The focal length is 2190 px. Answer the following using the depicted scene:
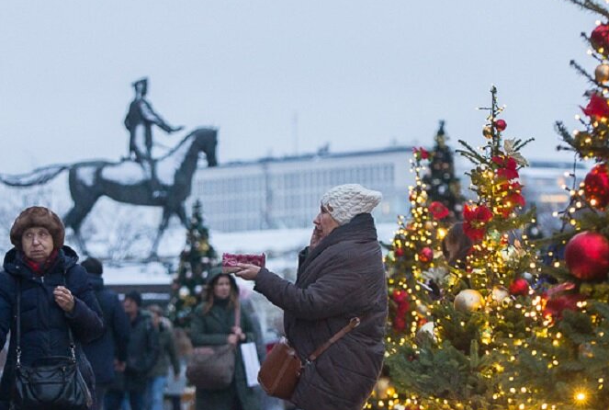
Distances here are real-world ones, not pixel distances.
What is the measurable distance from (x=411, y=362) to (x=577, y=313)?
422 cm

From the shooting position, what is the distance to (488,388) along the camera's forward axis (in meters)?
12.1

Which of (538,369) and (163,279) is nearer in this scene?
(538,369)

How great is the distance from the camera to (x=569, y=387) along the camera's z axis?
8140 millimetres

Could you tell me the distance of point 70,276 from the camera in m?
10.6

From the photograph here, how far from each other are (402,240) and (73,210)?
4104cm

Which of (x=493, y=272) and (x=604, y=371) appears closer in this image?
(x=604, y=371)

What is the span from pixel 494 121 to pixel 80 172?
4473cm

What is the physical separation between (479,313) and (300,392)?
347 centimetres

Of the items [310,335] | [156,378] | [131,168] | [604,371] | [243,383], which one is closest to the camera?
[604,371]

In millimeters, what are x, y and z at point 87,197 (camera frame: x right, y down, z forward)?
(-5708, -206, 57651)

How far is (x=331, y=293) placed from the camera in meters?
9.29

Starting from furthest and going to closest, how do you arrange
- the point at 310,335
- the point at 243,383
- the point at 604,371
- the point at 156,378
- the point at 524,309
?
the point at 156,378
the point at 243,383
the point at 524,309
the point at 310,335
the point at 604,371

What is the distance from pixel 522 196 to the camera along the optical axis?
13.3 m

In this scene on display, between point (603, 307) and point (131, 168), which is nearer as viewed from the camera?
point (603, 307)

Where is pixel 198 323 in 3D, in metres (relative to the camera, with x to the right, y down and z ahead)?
(-0.93, 1.04, 19.38)

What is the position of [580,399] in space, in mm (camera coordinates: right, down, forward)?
(1014, 715, 8086)

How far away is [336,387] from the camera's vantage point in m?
9.35

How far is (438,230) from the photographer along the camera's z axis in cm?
1590

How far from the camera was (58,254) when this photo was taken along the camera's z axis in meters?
10.6

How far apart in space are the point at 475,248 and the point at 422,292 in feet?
6.56

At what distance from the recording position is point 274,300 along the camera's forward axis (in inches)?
360

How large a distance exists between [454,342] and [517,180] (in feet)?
3.71
